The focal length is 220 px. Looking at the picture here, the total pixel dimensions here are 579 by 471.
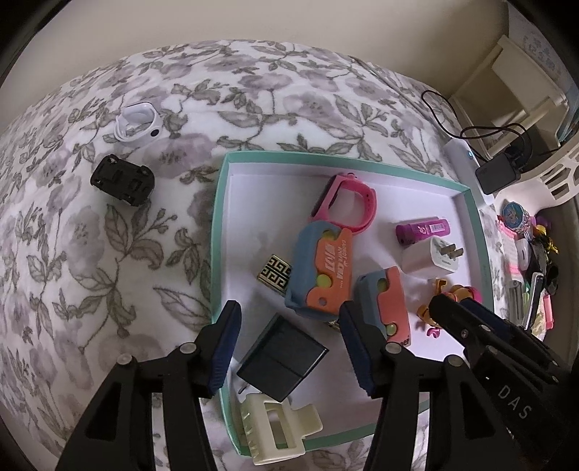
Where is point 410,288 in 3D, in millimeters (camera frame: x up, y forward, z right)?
(-38, 189, 117)

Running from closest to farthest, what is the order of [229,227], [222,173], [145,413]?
1. [145,413]
2. [222,173]
3. [229,227]

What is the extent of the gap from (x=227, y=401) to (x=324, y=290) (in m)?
0.103

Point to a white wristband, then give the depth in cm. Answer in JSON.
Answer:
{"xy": [139, 123], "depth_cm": 18.3}

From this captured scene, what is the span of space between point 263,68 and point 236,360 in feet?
1.156

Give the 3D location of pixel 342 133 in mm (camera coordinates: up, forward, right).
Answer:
(130, 222, 61)

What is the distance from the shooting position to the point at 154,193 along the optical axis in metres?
0.172

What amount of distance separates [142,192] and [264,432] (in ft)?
0.652

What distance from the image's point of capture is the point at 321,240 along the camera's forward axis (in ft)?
0.503

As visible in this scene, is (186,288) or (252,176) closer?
(186,288)

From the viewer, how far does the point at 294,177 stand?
7.64 inches

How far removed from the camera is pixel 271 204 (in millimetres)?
185

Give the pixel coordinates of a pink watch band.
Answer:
(347, 203)

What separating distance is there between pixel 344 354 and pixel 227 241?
5.21 inches

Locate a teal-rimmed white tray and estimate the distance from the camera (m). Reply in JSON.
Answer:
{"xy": [218, 232], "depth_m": 0.151}

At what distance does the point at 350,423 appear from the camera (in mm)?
148

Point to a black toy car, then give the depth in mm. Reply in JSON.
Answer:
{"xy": [123, 185], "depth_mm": 145}

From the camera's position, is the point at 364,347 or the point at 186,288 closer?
the point at 364,347

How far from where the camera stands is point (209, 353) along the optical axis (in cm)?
7.4

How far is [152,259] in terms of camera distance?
15.9 cm

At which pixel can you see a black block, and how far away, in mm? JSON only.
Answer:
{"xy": [282, 361], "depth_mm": 129}

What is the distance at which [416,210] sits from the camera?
0.214m
